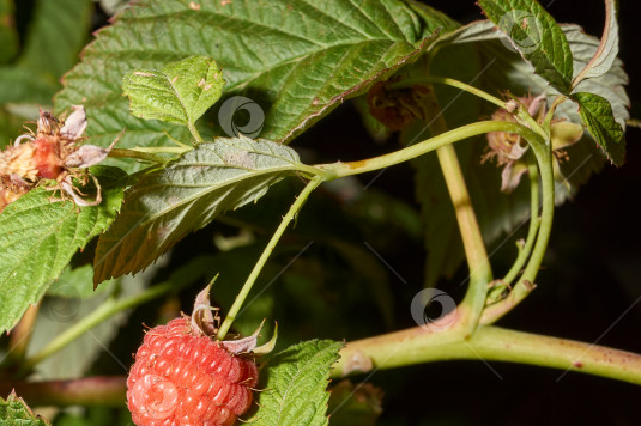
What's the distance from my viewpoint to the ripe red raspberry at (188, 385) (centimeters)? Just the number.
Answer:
15.7
